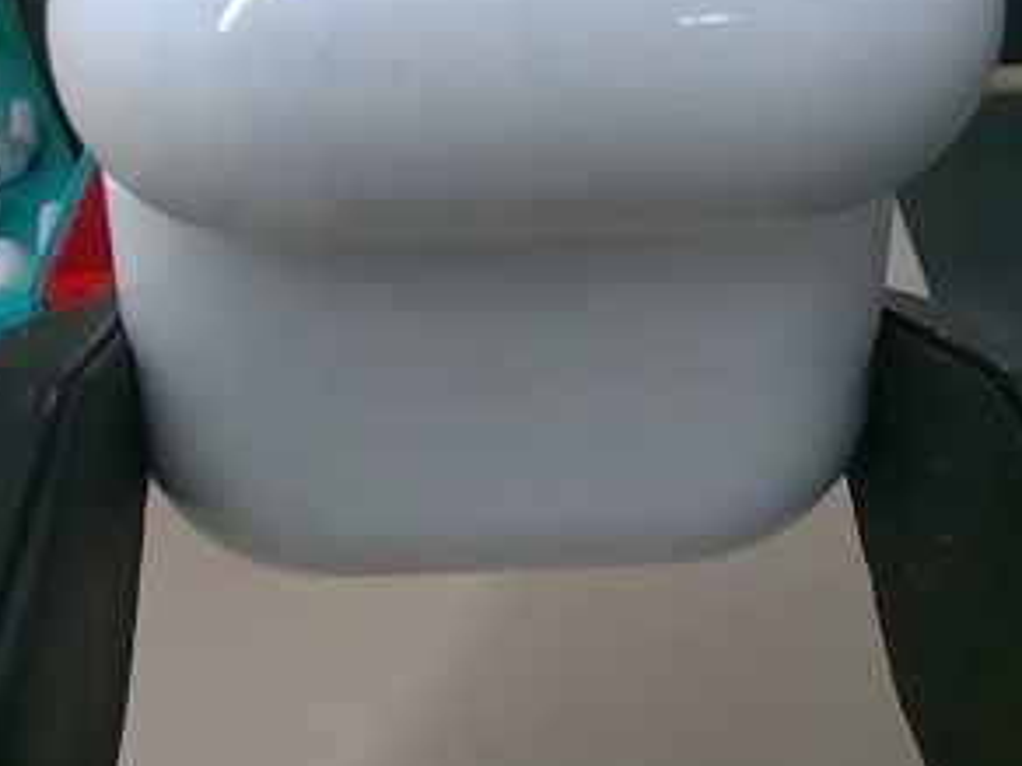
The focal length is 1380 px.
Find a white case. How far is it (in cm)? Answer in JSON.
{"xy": [526, 166], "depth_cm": 7.1}
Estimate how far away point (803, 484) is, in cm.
8.9
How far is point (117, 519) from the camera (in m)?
0.086
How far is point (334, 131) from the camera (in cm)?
7.0
